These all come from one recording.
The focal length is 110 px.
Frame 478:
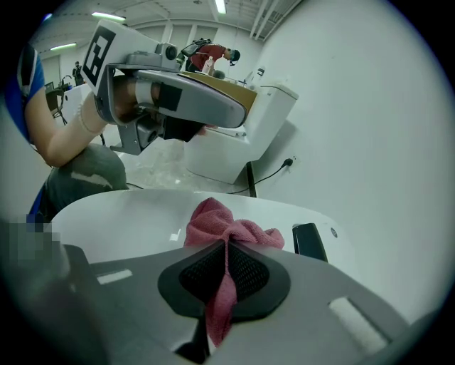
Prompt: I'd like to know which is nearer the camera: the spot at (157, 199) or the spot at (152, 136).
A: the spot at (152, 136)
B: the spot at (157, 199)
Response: A

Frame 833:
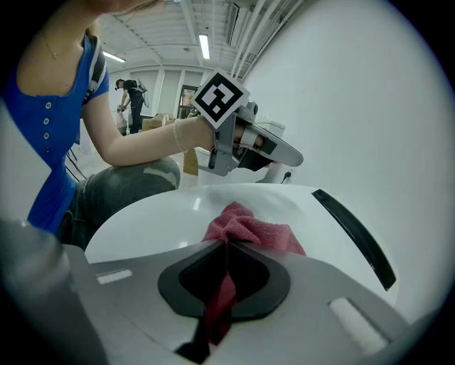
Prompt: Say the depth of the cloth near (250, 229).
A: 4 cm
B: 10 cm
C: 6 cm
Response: B

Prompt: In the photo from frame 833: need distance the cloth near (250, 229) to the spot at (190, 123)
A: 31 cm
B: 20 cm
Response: B

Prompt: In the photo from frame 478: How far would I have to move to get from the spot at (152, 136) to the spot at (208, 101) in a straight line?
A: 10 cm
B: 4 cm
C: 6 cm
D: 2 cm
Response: A

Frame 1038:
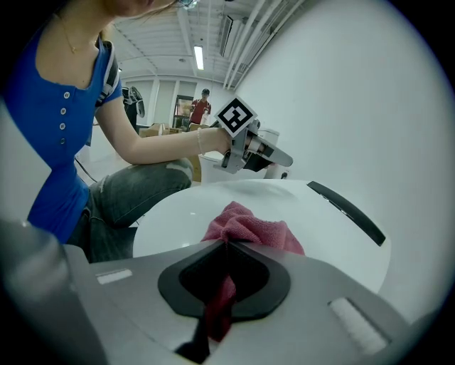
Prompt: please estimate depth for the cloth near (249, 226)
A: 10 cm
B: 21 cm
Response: A

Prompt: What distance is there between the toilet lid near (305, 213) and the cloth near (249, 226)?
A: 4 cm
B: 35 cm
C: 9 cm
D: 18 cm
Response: D

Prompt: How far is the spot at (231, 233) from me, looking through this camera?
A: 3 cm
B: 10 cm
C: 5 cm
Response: B

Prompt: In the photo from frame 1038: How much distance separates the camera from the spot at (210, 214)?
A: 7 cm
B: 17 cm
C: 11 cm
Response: B

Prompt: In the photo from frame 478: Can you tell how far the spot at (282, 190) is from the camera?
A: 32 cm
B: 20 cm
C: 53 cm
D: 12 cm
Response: C

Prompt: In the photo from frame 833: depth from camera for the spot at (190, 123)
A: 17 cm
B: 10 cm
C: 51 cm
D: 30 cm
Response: A

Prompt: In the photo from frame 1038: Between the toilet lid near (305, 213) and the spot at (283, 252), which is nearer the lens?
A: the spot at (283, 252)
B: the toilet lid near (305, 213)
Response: A

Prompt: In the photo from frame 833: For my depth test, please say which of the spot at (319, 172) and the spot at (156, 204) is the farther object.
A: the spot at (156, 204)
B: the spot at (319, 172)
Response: B

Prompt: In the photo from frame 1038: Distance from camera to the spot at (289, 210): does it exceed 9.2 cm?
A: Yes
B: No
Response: A

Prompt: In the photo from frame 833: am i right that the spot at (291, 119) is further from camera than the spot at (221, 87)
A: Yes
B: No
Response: A

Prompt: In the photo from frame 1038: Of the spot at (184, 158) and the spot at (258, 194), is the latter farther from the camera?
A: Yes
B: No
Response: B

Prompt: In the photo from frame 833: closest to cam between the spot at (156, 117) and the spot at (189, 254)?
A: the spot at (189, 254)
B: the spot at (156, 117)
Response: A

